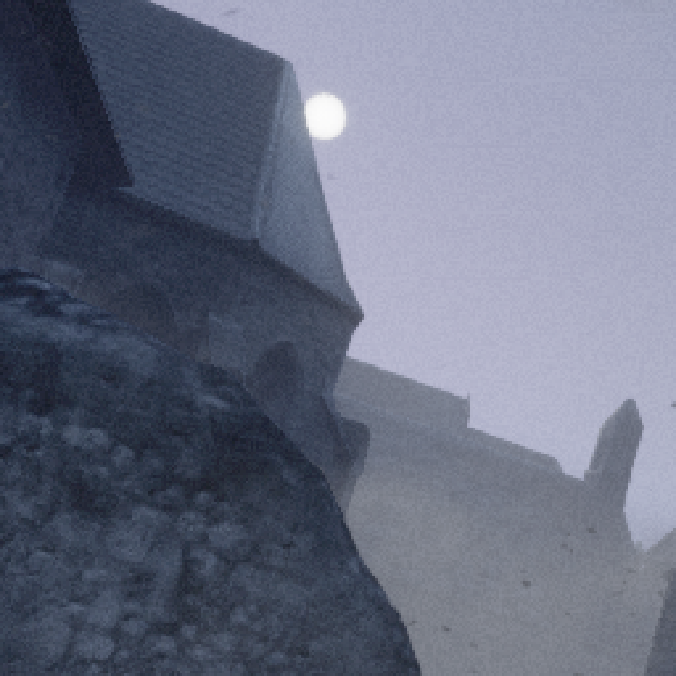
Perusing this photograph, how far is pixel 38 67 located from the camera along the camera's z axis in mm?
9291

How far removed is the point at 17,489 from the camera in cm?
292

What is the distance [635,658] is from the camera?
2742 cm

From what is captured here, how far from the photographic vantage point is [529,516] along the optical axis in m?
32.0

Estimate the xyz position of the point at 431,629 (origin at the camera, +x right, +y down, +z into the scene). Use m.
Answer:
(3.14, 9.81, 27.00)

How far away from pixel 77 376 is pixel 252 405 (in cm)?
62

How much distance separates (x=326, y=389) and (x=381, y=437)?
1833cm

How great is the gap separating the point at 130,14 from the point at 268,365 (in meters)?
7.48

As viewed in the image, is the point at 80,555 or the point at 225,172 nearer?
the point at 80,555

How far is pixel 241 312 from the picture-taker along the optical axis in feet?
45.9

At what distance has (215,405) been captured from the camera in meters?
3.07

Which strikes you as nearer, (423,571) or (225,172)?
(225,172)

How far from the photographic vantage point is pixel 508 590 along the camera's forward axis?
28275 mm

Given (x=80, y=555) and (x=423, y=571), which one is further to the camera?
(x=423, y=571)

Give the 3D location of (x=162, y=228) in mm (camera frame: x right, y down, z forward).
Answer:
(-2762, -1641, 14008)

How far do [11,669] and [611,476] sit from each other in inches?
1359

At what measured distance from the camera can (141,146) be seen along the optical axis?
578 inches

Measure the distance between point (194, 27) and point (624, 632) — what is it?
23.1 m

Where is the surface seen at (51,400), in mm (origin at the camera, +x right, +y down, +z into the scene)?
(-993, 237, 3012)

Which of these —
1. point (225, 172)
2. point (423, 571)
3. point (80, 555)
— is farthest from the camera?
point (423, 571)

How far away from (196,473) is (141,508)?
22cm

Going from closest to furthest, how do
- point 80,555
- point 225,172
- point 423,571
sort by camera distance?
1. point 80,555
2. point 225,172
3. point 423,571

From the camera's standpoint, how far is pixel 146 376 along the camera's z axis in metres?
3.08
